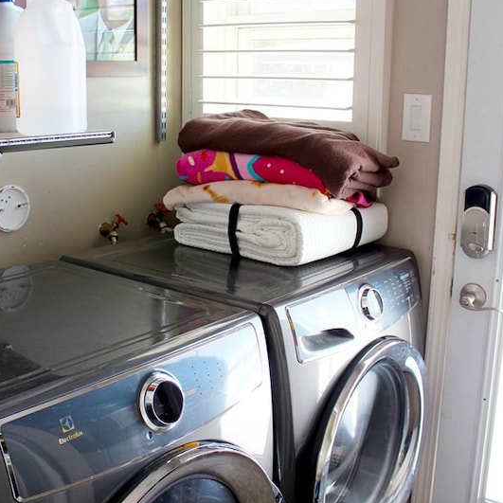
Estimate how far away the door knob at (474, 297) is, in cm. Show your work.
Edge pixels: (472, 283), (473, 311)
True span ≈ 7.6 cm
Apparent span = √((473 − 472)² + (311 − 283)²) = 28 px
Focal length ≈ 750 px
Depth = focal length × true span / apparent span = 750 × 7.6 / 28 = 203.6 cm
